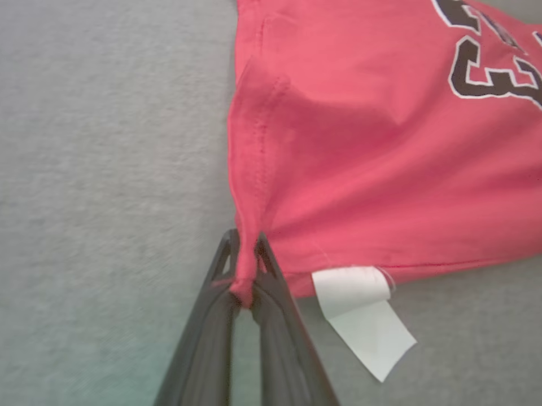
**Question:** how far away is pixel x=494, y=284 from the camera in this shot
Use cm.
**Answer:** Pixel x=494, y=284 sits 15.0 centimetres from the camera.

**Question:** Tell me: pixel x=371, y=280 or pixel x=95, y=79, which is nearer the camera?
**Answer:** Of pixel x=95, y=79 and pixel x=371, y=280, the one nearer the lens is pixel x=371, y=280.

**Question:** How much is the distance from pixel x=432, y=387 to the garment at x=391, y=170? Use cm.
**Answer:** The distance separating pixel x=432, y=387 and the garment at x=391, y=170 is roughly 10.3 centimetres.

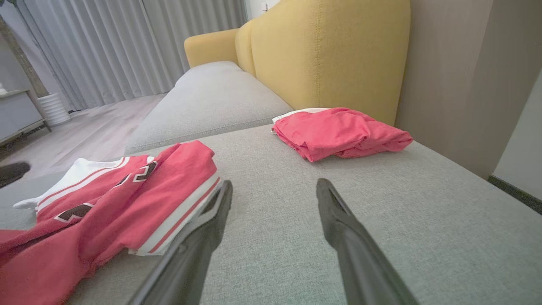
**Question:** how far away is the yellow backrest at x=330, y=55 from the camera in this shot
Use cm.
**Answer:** The yellow backrest at x=330, y=55 sits 55.4 centimetres from the camera.

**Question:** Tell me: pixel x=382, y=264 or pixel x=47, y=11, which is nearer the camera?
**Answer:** Of pixel x=47, y=11 and pixel x=382, y=264, the one nearer the lens is pixel x=382, y=264.

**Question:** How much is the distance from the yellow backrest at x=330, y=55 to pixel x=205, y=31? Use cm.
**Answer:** The distance separating the yellow backrest at x=330, y=55 and pixel x=205, y=31 is roughly 332.2 centimetres.

